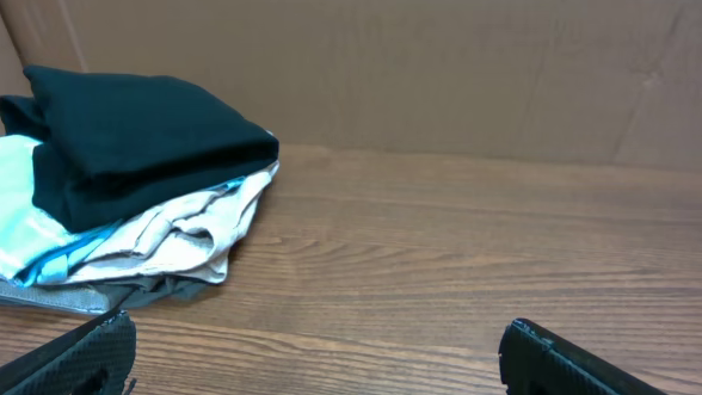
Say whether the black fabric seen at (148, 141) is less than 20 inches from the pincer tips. Yes
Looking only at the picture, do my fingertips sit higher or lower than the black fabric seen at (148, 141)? Lower
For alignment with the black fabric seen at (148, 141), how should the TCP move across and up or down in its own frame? 5.9 inches left, 1.3 inches down
